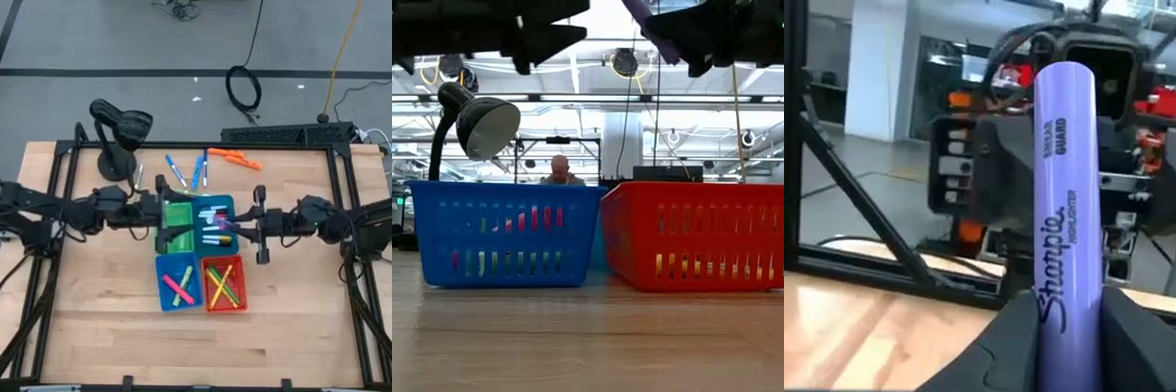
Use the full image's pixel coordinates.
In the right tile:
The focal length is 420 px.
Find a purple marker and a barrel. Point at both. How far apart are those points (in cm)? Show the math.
Purple marker: at (1064, 208), depth ≈ 10.4 cm
Barrel: at (1066, 368), depth ≈ 9.2 cm
Gap across the image ≈ 3.6 cm
Depth gap = 10.4 - 9.2 = 1.2 cm
Straight-line distance = sqrt(gap across the image^2 + depth gap^2) = sqrt(3.6^2 + 1.2^2) = 3.8 cm
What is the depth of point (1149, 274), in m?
3.187
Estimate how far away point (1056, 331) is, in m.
0.094
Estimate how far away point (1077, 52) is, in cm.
23.9
